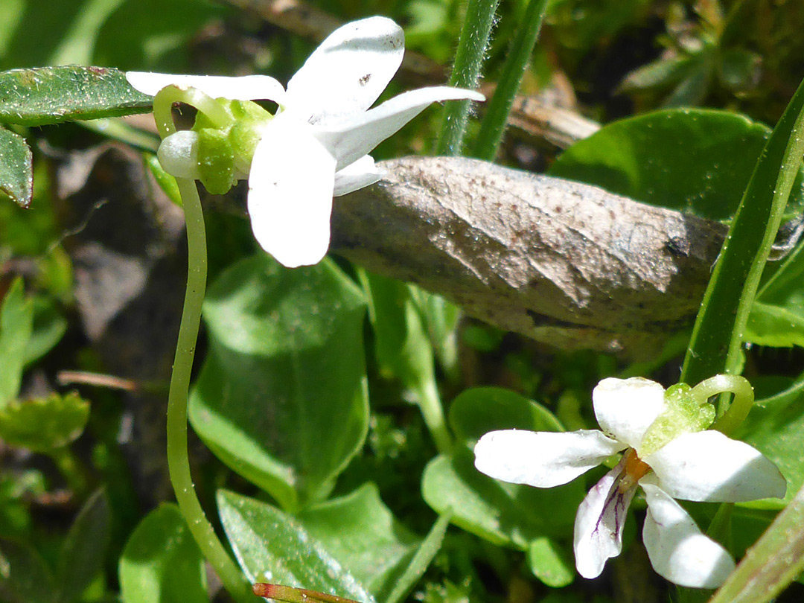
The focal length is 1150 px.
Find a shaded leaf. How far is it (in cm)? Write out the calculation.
Location: (284, 376)
Opposite edges: (277, 263), (289, 506)
Span in the image = sqrt((289 - 277)**2 + (506 - 263)**2) = 243 px
Physical span ~ 1.9 cm
Distance = focal length * physical span / span in the image = 1150 * 1.9 / 243 = 9.0 cm
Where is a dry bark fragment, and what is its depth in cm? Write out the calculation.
Location: (531, 251)
Opposite edges: (335, 206), (705, 286)
Span in the image = sqrt((705 - 335)**2 + (286 - 206)**2) = 379 px
Physical span ~ 2.8 cm
Distance = focal length * physical span / span in the image = 1150 * 2.8 / 379 = 8.5 cm
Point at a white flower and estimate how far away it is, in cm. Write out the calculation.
Location: (317, 130)
Opposite edges: (249, 212), (401, 29)
Span in the image = sqrt((401 - 249)**2 + (212 - 29)**2) = 238 px
Physical span ~ 1.3 cm
Distance = focal length * physical span / span in the image = 1150 * 1.3 / 238 = 6.3 cm
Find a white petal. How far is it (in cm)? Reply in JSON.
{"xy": [383, 121], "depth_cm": 6.3}
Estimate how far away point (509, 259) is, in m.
0.084
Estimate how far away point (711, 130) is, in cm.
8.5
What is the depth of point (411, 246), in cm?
8.5
